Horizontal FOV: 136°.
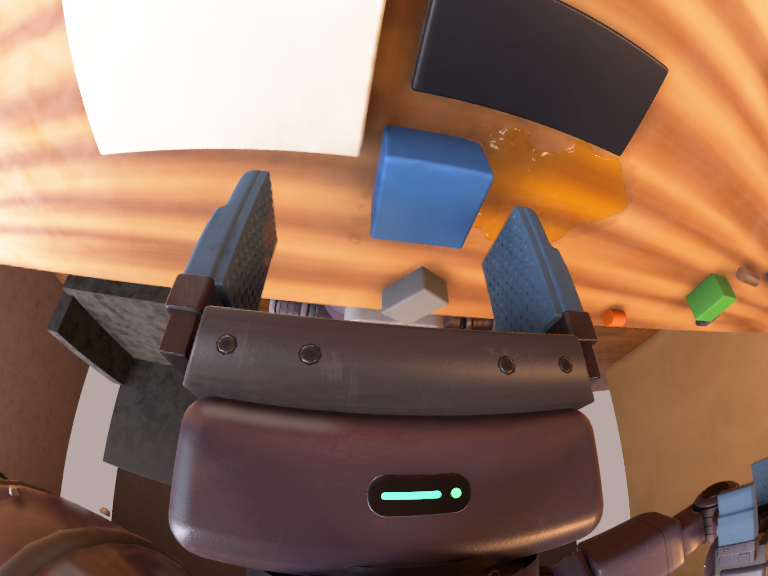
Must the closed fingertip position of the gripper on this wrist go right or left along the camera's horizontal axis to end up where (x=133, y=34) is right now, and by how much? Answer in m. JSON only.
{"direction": "left", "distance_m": 0.100}

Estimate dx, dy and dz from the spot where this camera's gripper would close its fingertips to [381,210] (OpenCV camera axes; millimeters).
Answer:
(-4, -5, 5)

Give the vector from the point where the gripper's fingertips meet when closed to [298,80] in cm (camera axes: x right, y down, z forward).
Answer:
(-3.4, -5.0, -2.9)

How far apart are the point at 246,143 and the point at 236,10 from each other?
0.191ft

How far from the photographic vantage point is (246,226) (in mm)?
91

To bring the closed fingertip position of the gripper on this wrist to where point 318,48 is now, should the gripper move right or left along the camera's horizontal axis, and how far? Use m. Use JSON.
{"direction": "left", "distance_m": 0.026}

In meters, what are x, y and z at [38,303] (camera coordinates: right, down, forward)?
(-2.242, 0.101, 1.229)

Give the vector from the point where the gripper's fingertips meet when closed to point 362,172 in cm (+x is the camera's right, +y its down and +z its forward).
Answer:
(-1.3, -2.9, 2.3)

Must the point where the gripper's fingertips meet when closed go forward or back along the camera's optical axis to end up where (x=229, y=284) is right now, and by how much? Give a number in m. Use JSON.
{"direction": "back", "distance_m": 0.049}

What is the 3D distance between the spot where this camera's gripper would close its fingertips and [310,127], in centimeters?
5.1

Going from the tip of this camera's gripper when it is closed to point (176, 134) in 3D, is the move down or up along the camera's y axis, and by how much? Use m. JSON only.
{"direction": "up", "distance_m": 0.041}

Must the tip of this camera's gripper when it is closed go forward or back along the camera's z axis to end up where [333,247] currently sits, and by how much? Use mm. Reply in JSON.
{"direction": "forward", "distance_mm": 67}

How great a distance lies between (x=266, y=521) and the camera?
42mm

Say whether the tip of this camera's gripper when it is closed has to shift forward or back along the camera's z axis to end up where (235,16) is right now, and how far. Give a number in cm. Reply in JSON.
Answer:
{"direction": "back", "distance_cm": 5.3}

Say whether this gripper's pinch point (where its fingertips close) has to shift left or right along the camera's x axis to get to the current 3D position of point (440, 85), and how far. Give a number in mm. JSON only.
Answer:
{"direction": "right", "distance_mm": 19}

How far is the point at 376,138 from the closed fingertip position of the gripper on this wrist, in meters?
0.042

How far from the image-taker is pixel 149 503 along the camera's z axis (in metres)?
2.147

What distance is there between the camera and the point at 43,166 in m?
0.119

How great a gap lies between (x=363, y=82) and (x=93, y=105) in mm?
129
